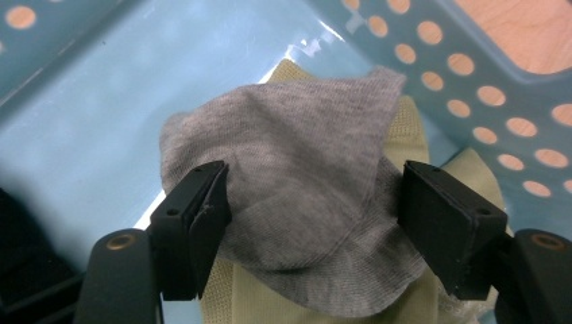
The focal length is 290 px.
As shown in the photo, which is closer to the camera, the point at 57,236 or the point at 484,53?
the point at 484,53

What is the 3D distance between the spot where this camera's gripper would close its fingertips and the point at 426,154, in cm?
5.2

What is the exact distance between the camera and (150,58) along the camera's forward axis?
121 millimetres

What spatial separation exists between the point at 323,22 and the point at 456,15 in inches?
2.26

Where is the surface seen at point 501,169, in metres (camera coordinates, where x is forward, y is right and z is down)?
(0.122, 0.090, 0.003)

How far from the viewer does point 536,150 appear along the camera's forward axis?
4.04 inches

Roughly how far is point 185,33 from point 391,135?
96mm

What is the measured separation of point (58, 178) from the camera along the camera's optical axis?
116 millimetres

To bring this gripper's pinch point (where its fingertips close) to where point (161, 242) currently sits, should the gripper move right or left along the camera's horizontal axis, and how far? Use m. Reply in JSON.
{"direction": "left", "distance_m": 0.038}

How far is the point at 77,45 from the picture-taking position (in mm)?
115

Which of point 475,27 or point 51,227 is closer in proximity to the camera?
point 475,27

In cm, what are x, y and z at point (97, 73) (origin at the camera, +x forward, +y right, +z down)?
(11.9, -7.7, -3.6)

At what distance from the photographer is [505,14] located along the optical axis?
141 millimetres

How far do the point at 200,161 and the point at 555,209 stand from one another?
0.137 meters

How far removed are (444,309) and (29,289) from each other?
141 millimetres

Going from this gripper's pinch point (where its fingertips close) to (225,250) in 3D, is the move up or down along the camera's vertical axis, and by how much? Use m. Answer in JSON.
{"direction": "down", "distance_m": 0.020}

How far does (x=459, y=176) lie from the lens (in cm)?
12.3

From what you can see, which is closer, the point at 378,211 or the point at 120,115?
the point at 378,211

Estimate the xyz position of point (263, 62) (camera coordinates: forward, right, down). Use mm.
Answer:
(126, -10, -43)

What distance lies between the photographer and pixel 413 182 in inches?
3.46

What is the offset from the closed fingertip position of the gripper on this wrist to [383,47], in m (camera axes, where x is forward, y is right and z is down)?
(0.005, 0.030, -0.054)

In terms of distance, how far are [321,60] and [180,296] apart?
4.16 inches

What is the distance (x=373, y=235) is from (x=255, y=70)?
82 mm

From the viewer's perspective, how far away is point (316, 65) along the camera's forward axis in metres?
0.129

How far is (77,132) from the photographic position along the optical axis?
0.384ft
